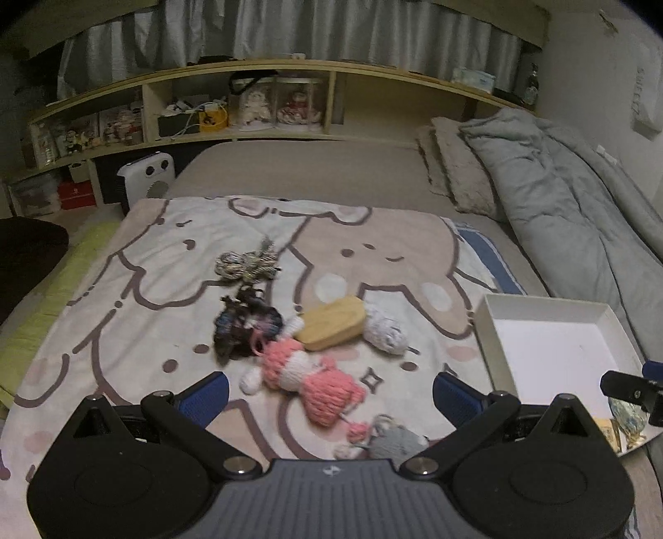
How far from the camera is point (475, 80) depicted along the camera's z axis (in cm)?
91.2

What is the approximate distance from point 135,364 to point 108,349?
49mm

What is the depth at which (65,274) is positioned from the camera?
0.57 m

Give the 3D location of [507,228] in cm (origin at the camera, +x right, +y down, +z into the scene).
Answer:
(49.5, -20.8, 74.8)

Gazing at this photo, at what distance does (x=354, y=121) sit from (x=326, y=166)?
54.5 centimetres

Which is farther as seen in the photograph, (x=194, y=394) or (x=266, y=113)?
(x=266, y=113)

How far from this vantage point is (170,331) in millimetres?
360

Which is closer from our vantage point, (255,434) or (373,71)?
(255,434)

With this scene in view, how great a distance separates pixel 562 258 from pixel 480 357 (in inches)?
14.03

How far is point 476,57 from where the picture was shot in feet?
3.13

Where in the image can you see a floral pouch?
(628, 413)

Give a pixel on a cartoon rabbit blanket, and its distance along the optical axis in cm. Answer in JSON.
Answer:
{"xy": [174, 257], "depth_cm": 46.5}

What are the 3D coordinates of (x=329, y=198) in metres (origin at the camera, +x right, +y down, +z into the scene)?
(-0.004, -0.243, 0.697)

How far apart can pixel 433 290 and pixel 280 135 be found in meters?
0.86

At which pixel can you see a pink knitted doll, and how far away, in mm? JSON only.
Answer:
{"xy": [307, 379], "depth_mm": 301}

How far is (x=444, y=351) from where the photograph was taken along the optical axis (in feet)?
1.27

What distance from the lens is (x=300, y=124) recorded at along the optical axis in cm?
103.1

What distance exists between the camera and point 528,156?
0.66 metres

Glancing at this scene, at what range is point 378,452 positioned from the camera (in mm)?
258

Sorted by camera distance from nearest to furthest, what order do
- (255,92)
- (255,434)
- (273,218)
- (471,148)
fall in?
(255,434) < (273,218) < (471,148) < (255,92)
